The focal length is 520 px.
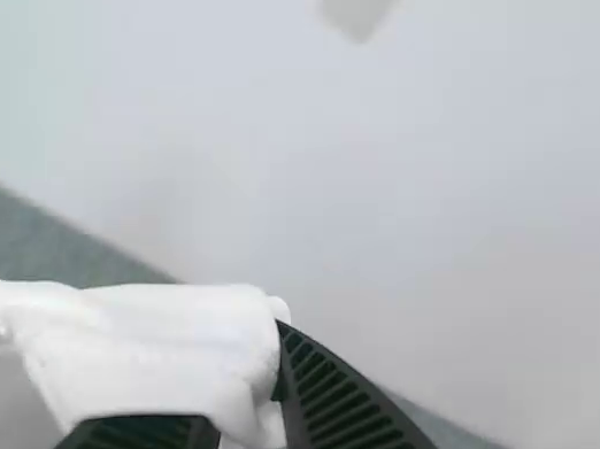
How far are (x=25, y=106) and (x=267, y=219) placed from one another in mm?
283

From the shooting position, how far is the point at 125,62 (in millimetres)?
525

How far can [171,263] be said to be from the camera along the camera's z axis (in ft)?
2.054

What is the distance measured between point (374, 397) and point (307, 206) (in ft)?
1.582

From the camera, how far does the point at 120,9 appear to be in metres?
0.503

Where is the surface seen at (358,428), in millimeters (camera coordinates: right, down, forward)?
(10, 36, 92)

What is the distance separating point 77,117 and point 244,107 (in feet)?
0.594

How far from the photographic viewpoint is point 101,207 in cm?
60.0

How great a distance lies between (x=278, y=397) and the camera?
117 mm

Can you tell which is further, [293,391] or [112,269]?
[112,269]

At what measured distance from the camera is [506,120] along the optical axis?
51.5cm

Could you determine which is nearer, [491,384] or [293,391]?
[293,391]

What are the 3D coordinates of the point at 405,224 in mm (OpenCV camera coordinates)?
(117, 0, 577)

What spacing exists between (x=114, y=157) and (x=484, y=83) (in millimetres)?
392

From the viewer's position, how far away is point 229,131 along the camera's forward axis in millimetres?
548

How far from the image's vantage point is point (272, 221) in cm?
58.9

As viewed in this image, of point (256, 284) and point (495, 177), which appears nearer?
point (495, 177)

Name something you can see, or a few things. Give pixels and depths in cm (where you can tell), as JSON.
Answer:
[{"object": "white shirt", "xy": [125, 338]}, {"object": "wall", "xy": [436, 190], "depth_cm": 55.4}]
